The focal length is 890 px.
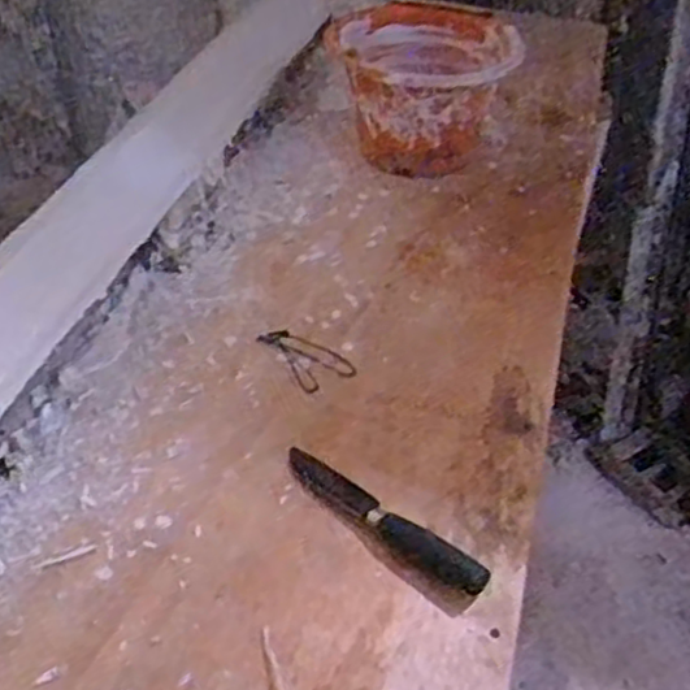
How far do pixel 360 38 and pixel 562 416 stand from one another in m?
0.993

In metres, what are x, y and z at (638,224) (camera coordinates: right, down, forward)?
(0.550, -0.226, 1.665)

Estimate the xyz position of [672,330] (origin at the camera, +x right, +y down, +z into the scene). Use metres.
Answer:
(0.634, -0.028, 1.725)

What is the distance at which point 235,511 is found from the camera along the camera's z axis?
741 millimetres

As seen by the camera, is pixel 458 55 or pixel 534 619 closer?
pixel 458 55

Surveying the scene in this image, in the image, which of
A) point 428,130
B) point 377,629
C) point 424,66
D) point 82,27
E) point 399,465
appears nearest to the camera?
point 377,629

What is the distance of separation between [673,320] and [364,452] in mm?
1117

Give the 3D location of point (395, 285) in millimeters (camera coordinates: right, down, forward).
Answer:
(56, -66, 985)

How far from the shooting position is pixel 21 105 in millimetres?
2263

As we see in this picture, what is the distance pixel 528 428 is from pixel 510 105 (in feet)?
2.050

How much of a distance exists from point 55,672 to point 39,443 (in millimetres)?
226

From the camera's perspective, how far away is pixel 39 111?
7.440 ft

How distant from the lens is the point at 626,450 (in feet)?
5.905

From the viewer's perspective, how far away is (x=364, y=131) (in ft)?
3.689

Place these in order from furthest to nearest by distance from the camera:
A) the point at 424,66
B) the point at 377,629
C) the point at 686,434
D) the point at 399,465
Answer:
the point at 686,434 > the point at 424,66 > the point at 399,465 > the point at 377,629

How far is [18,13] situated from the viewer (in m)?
2.093

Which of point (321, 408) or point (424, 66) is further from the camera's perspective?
point (424, 66)

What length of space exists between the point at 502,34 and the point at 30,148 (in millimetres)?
1590

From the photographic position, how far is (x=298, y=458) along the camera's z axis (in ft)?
2.567

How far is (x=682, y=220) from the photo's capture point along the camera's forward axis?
1584 millimetres

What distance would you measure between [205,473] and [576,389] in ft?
4.136

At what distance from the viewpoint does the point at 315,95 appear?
1.275 m

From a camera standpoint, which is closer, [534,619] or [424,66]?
[424,66]
